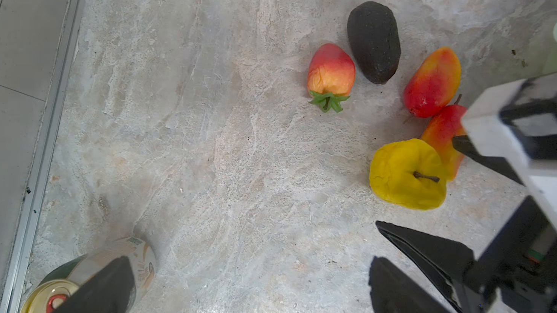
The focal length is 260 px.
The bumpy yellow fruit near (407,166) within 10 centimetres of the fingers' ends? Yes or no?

no

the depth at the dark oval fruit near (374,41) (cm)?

28.9 centimetres

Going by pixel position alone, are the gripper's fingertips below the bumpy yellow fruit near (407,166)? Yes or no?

yes

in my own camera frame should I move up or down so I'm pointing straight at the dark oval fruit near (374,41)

up

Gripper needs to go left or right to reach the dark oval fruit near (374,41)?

right

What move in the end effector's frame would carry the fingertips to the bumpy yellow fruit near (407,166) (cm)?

right: 15.2 centimetres, down: 6.2 centimetres and forward: 13.9 centimetres

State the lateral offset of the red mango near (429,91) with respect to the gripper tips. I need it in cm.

right: 19.9 centimetres

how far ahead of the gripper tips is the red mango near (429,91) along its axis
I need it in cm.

20.2 centimetres

